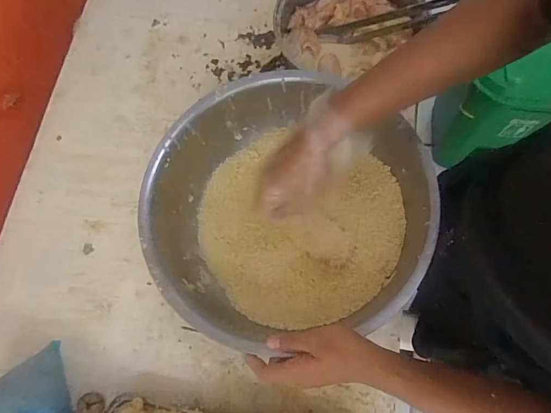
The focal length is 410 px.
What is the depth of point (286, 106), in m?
0.53
